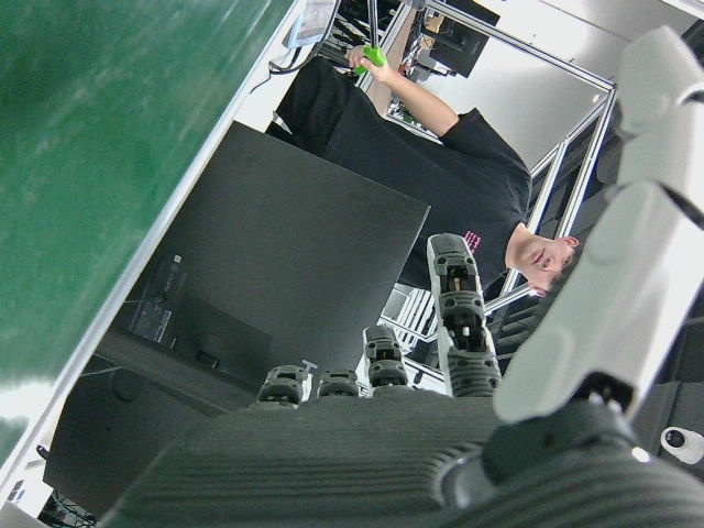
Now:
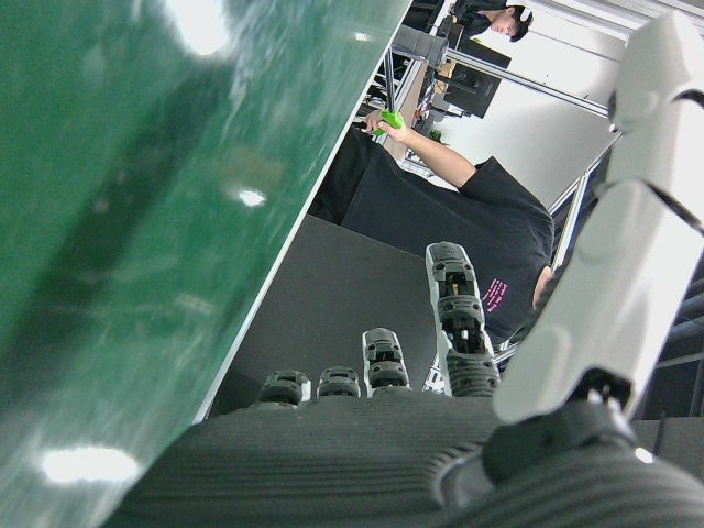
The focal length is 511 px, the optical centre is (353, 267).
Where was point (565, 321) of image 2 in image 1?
on the gripper
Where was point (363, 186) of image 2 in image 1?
[342, 132]
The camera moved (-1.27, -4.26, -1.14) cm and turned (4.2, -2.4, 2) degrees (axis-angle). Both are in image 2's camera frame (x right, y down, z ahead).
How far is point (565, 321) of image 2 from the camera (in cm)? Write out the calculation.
Match in image 1: it moves with the camera, so can't triangulate
Depth by eye: about 7.8 cm
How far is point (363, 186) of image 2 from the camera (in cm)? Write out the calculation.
Match in image 1: (342, 132)
Lens distortion: small
With the camera's turn undone = (342, 132) rotated by (-4.2, 2.4, -2) degrees = (359, 171)
Parallax in y = 171 - 186 = -15 px
Pixels from centre = 171 - 267 = -96 px
Depth = (focal length * move down - pixels from centre * move ahead) / parallax = (511 * (-4.26) - (-96) * (-1.14)) / (-15) = (-2176.86 - 109.44) / (-15) = -2286.3 / (-15) = 152.4 cm
